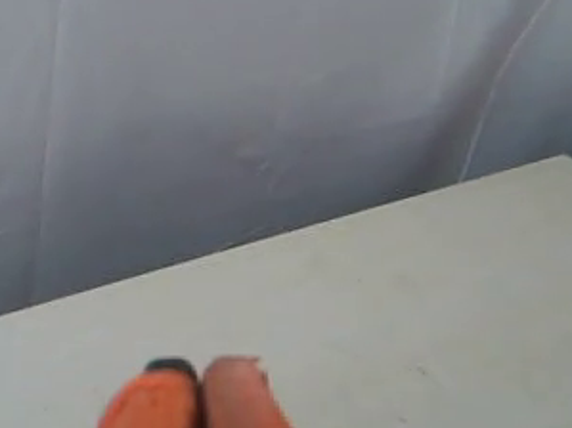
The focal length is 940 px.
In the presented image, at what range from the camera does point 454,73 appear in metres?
1.06

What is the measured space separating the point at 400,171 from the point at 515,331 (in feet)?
1.13

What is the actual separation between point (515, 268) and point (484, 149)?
0.34 metres

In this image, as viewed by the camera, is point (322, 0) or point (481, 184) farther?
point (481, 184)

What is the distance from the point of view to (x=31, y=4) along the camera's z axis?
2.247ft

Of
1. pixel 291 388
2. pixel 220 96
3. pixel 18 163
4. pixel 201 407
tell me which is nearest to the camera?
pixel 201 407

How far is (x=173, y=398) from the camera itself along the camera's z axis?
0.336 feet

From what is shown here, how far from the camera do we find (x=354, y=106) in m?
0.98

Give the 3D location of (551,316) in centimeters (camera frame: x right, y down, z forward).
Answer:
(22.1, 8.5, 82.4)

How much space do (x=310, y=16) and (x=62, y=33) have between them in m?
0.26

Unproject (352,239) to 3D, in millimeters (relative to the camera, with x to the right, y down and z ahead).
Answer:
(60, 23, 858)

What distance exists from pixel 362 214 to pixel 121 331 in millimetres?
301

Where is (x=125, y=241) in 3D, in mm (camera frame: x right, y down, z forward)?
(-151, 26, 879)

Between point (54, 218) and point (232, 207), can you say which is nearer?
point (54, 218)

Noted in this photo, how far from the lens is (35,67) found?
71.7cm

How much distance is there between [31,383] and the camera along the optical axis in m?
0.62

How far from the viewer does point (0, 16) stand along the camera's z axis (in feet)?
2.21

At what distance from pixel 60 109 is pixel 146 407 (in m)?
0.68

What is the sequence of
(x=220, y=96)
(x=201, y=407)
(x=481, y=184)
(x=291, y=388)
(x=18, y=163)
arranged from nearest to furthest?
(x=201, y=407) → (x=291, y=388) → (x=18, y=163) → (x=220, y=96) → (x=481, y=184)

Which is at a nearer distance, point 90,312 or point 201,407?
point 201,407

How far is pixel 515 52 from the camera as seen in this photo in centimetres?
110.9

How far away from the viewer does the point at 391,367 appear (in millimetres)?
716

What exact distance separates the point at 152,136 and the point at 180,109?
0.04m
